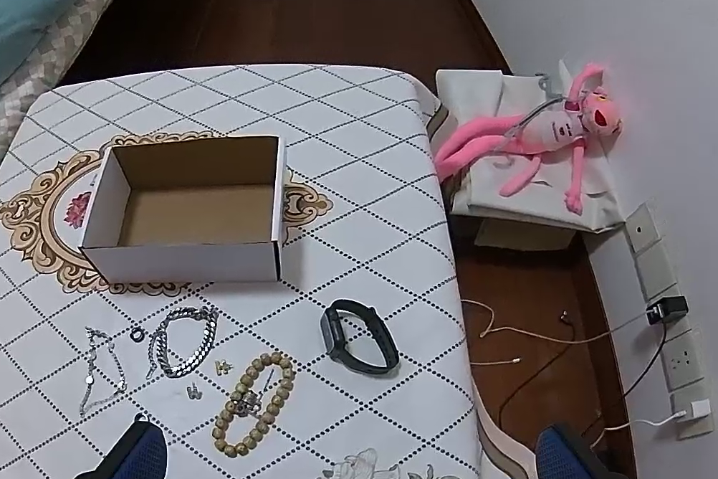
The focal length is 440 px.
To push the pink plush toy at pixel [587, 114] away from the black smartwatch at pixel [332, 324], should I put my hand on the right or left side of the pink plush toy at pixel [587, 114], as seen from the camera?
left
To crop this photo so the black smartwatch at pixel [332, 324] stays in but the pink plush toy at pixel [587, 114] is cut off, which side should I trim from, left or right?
right
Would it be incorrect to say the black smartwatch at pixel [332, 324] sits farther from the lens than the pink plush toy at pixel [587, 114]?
yes
